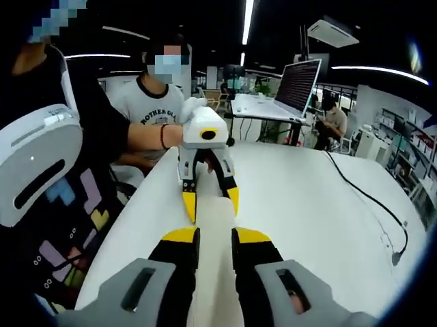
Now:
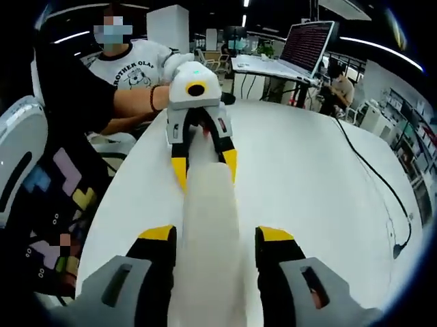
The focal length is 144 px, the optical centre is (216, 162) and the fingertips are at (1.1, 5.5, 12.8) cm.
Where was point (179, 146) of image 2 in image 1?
[189, 182]
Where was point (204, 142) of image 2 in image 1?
[209, 180]
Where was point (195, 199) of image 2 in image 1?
[202, 229]
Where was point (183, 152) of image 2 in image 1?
[192, 188]
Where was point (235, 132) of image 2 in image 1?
[237, 172]
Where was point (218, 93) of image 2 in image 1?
[225, 138]
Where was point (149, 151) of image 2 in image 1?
[160, 185]
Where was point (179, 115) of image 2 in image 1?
[189, 154]
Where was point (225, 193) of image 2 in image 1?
[229, 224]
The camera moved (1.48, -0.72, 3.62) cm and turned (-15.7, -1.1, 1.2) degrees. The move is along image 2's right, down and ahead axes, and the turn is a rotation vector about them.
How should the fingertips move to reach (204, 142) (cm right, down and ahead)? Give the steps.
In image 1: (209, 180)
Lens distortion: small
With the camera's turn undone = (209, 180) rotated by (15.7, 1.1, -1.2) degrees = (212, 140)
Disparity in x = 212 - 204 = 8 px, too small to triangulate
Depth: about 26.1 cm
Right of the camera = (x - centre x) * depth / focal length = (204 - 216) * 26.1 / 144 = -2.2 cm
Down from the camera = (y - centre y) * depth / focal length = (142 - 162) * 26.1 / 144 = -3.6 cm
Offset = (right, down, depth) - fingertips = (-2.2, -3.6, 26.1) - (1.1, 5.5, 12.8) = (-3.3, -9.1, 13.3) cm
Would the fingertips close on that exact spot? no
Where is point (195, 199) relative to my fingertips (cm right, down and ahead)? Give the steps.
In image 1: (202, 229)
Lens distortion: small
With the camera's turn undone = (202, 229) rotated by (15.7, 1.1, -1.2) degrees = (207, 186)
Disparity in y = 186 - 199 = -13 px
Pixels from centre = 186 - 162 = 24 px
Depth = (focal length * move down - pixels from centre * move ahead) / disparity = (144 * (-0.72) - 24 * 3.62) / (-13) = (-103.68 - 86.88) / (-13) = -190.56 / (-13) = 14.7 cm
Right of the camera = (x - centre x) * depth / focal length = (195 - 216) * 14.7 / 144 = -2.1 cm
Down from the camera = (y - centre y) * depth / focal length = (199 - 162) * 14.7 / 144 = 3.8 cm
Offset = (right, down, depth) - fingertips = (-2.1, 3.8, 14.7) - (1.1, 5.5, 12.8) = (-3.2, -1.7, 1.9) cm
Would the fingertips close on that exact spot? no
